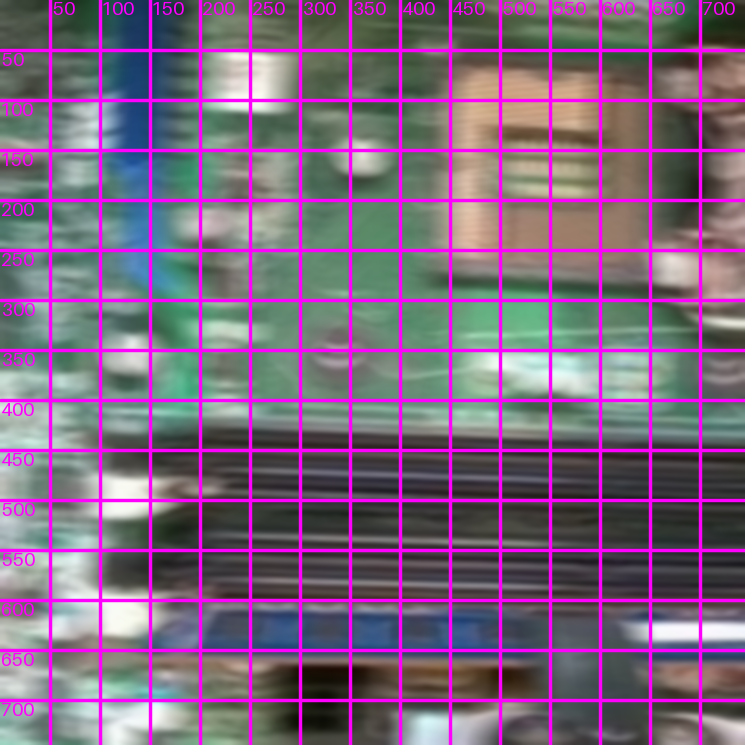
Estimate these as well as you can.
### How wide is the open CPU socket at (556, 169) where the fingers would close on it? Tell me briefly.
It measures about 4.0 centimeters.

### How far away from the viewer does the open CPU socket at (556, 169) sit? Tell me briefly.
That's 21.3 centimeters.

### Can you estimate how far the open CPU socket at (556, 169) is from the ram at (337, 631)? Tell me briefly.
I'd say 9.4 centimeters.

